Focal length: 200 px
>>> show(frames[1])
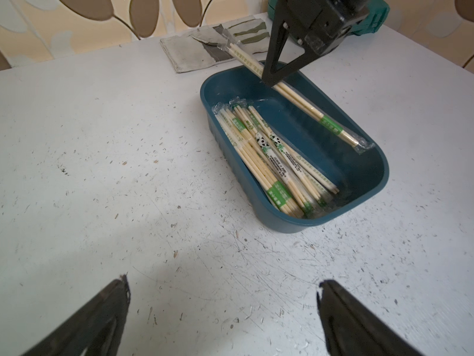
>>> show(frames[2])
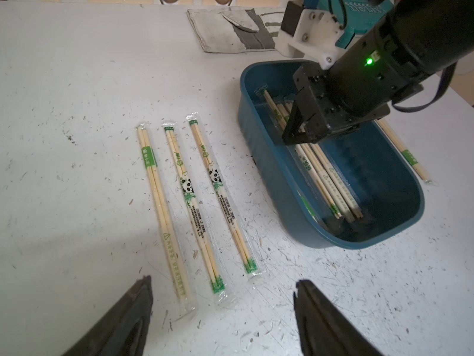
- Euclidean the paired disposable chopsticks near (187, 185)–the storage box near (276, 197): 4 inches
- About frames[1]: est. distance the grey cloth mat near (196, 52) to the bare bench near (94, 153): 12 inches
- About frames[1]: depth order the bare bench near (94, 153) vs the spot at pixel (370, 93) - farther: the spot at pixel (370, 93)
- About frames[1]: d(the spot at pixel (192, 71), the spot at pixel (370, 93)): 14 inches
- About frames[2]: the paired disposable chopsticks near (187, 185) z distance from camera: 9 inches
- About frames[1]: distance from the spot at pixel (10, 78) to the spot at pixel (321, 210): 23 inches
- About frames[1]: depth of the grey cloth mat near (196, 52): 17 inches
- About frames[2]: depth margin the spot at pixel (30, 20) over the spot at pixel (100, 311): 5 inches
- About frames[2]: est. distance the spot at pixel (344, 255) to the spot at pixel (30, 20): 23 inches
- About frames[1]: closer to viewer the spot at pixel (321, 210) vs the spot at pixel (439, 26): the spot at pixel (321, 210)
